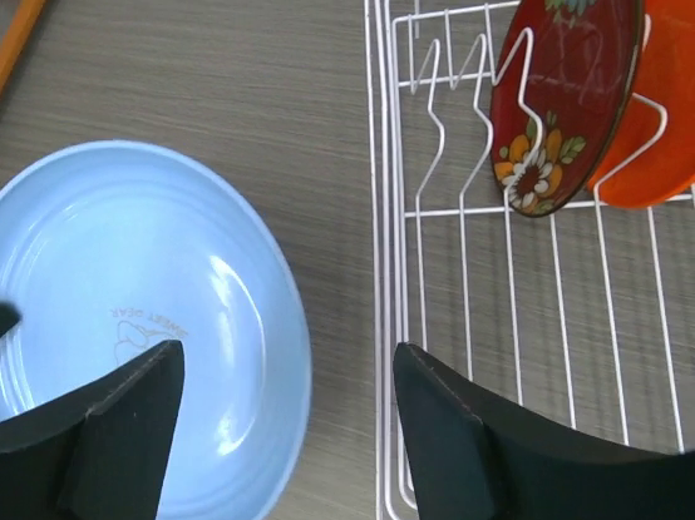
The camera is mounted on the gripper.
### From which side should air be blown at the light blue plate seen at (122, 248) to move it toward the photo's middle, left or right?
Left

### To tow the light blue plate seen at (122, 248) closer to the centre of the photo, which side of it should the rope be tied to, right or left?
Right

